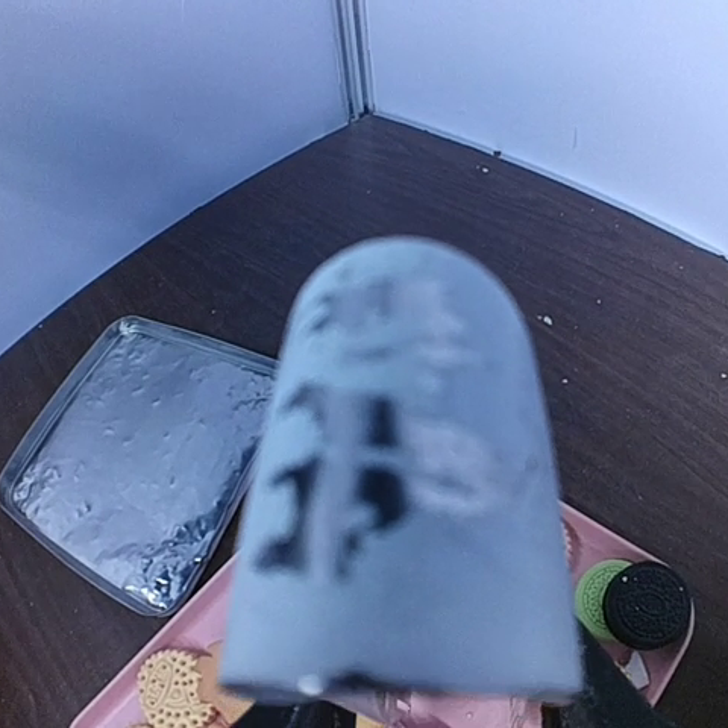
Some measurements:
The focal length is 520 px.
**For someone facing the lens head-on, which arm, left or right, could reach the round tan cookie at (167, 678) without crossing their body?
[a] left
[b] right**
[b]

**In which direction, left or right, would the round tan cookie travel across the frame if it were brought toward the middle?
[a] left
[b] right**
[b]

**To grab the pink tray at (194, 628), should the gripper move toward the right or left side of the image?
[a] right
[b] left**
[b]

